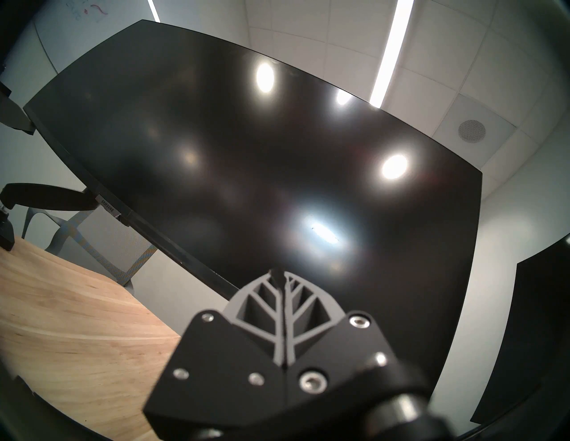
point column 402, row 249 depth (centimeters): 23.3
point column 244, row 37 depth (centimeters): 214.0
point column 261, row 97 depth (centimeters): 30.6
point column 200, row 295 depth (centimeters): 244.7
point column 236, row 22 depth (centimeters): 192.8
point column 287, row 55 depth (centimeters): 213.8
